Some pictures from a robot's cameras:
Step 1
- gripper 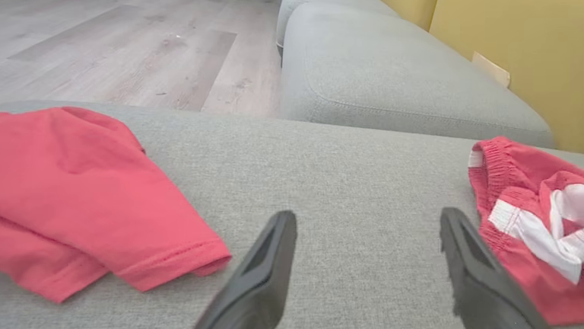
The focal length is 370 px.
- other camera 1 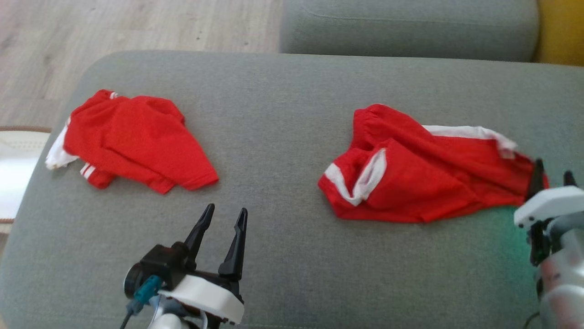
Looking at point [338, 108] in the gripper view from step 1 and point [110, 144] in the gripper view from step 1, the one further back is point [338, 108] in the gripper view from step 1.
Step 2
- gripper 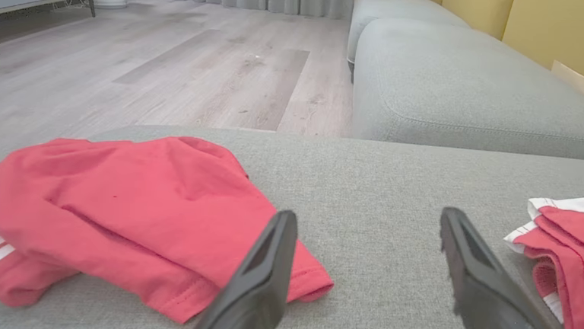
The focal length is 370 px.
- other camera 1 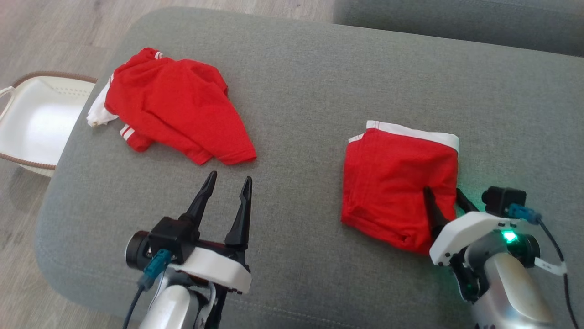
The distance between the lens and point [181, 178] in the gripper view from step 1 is 0.321 meters.
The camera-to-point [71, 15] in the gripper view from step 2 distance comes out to 2.842 meters.
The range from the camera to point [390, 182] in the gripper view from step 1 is 0.344 meters.
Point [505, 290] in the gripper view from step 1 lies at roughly 0.067 meters from the camera.
